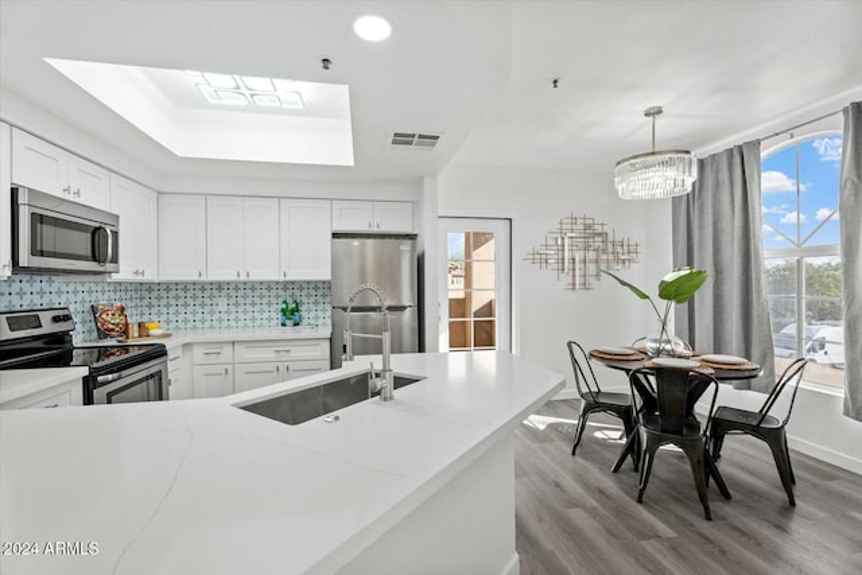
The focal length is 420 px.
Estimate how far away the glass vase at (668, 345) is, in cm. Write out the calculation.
Endpoints: (643, 345), (689, 345)
Real size ≈ 33.1 cm
Apparent size = 689 − 643 = 46 px
Distance from the camera = focal length × real size ÷ apparent size = 420 × 33.1 ÷ 46 = 302.2 cm
